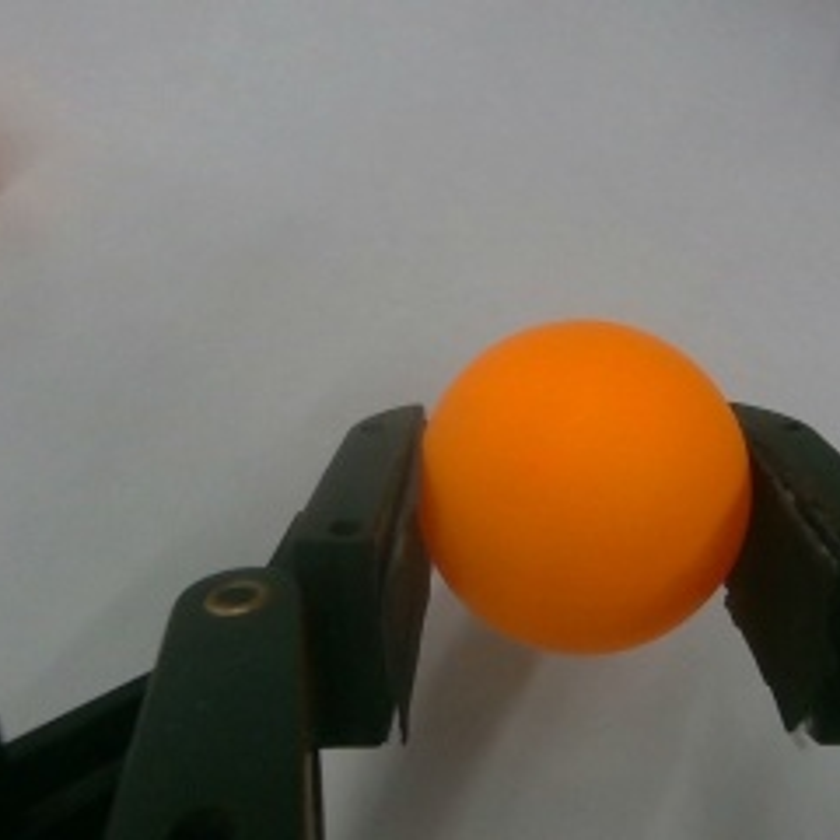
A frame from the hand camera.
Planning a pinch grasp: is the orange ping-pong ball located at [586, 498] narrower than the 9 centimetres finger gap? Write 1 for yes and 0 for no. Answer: 1
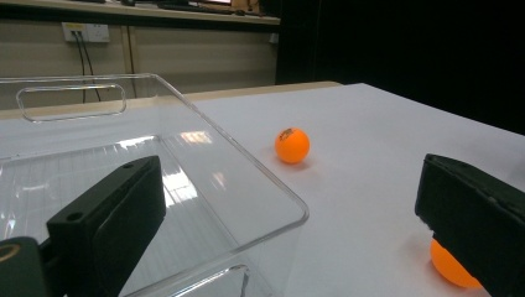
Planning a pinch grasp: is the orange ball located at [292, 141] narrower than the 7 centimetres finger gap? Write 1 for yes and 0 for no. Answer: 1
